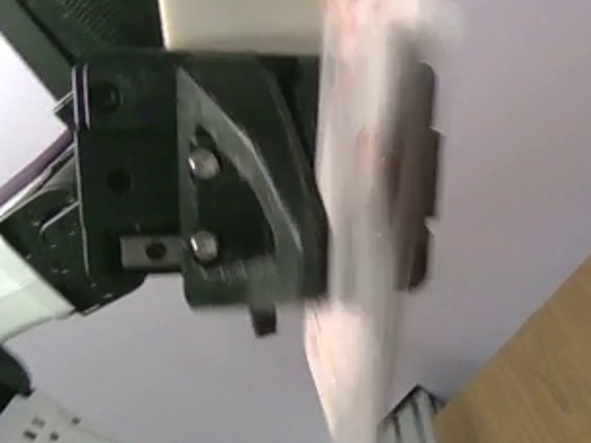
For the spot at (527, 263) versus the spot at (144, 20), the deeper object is the spot at (527, 263).
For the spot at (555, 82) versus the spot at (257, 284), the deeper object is the spot at (555, 82).
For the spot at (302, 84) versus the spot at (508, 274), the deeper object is the spot at (508, 274).
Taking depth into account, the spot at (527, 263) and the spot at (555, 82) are 17.7 cm apart.
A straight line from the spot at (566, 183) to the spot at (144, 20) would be 54.5 cm long.
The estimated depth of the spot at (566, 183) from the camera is 71.4 cm.
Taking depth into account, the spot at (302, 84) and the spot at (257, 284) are 5.7 cm apart.
